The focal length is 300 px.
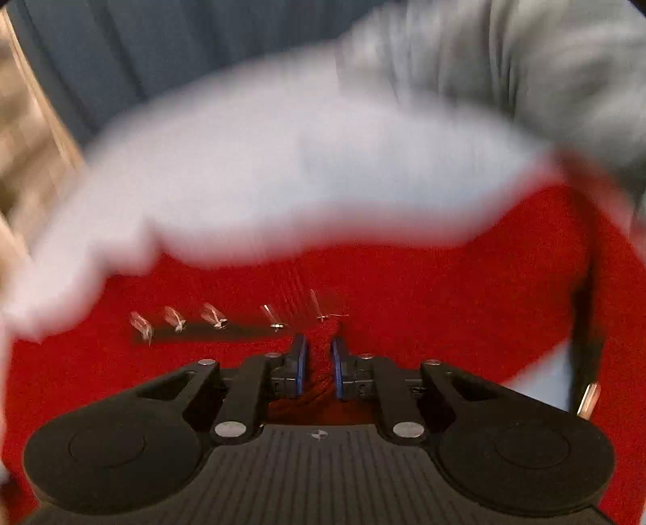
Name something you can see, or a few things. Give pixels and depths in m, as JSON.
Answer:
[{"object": "snaps", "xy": [220, 321], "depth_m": 0.195}]

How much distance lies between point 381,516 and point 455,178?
334 mm

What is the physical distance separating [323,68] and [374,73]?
0.352 meters

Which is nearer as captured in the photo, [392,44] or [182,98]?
[392,44]

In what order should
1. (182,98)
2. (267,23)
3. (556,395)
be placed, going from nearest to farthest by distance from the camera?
(556,395)
(267,23)
(182,98)

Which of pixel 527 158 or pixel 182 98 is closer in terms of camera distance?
pixel 527 158

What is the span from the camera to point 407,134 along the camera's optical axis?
0.396 m

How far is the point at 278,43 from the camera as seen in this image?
0.781 m

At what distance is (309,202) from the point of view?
0.312m

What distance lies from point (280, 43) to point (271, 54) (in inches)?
1.95

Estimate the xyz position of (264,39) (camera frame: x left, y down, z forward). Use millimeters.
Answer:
(187, -781, 763)

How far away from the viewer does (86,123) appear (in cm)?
77.1

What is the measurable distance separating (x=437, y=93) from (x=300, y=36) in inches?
25.73

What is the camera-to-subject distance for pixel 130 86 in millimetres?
741

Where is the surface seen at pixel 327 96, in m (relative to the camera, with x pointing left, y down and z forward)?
(-0.014, -0.389, 0.577)

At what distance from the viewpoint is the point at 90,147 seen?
2.777 ft

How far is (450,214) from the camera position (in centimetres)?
25.8

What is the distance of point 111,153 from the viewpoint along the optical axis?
737 millimetres
